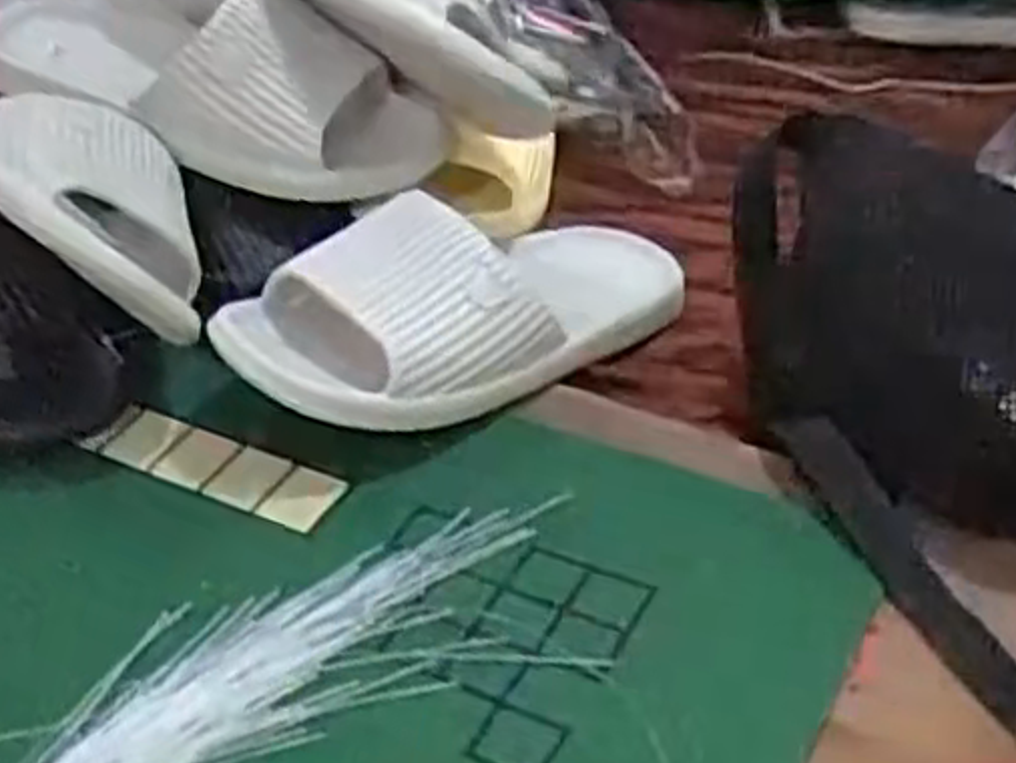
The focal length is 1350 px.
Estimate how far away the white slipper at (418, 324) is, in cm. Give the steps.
Opposite edges: (208, 336), (684, 283)
True span across the view ≈ 24.5 cm
Span in the image = sqrt((684 - 208)^2 + (336 - 283)^2) = 479 px
Depth = focal length * true span / span in the image = 1350 * 24.5 / 479 = 69.1 cm
